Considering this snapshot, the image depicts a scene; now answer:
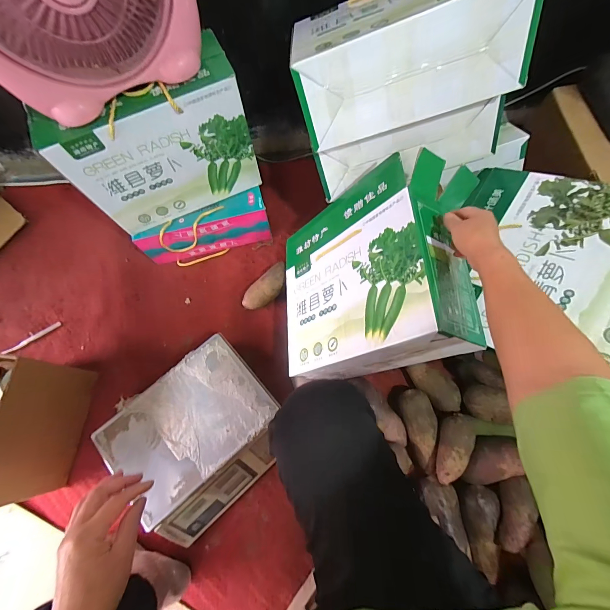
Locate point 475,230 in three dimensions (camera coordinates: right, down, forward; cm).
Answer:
(23.3, -10.2, 41.8)

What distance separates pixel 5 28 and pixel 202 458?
789 mm

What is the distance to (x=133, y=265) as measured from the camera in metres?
0.872

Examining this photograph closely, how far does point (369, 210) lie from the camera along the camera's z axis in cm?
58.8

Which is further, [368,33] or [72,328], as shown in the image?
[72,328]

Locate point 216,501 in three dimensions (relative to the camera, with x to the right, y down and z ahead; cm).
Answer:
(-19.2, 42.7, 66.2)

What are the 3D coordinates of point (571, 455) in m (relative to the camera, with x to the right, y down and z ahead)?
(0.183, 0.103, 0.209)

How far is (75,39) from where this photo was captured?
0.434 meters

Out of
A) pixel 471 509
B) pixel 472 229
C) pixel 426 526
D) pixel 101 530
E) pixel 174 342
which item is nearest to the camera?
pixel 101 530

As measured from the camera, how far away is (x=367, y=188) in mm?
600

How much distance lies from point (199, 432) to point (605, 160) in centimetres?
142.8

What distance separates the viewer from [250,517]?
26.50 inches

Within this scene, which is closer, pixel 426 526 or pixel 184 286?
pixel 426 526

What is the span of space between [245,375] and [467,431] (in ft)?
1.569

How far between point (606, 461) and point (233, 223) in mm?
766

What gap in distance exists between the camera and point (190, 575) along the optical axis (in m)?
0.641

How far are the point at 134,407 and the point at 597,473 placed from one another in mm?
732

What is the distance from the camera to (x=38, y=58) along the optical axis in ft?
1.584

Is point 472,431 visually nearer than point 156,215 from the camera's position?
Yes

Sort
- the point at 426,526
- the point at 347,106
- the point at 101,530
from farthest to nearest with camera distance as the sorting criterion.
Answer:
the point at 347,106 → the point at 426,526 → the point at 101,530

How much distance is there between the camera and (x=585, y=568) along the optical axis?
0.171m

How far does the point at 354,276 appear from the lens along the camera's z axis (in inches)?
22.53

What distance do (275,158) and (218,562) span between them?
3.551ft
